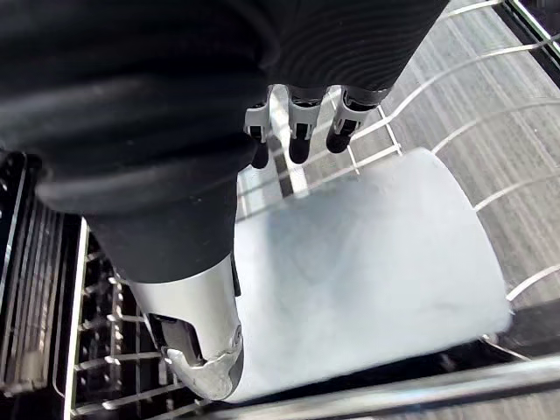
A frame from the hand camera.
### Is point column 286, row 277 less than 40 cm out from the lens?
Yes

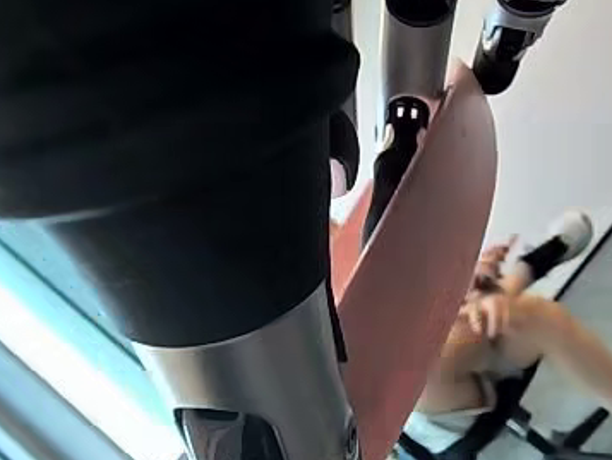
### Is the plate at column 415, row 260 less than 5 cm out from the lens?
No

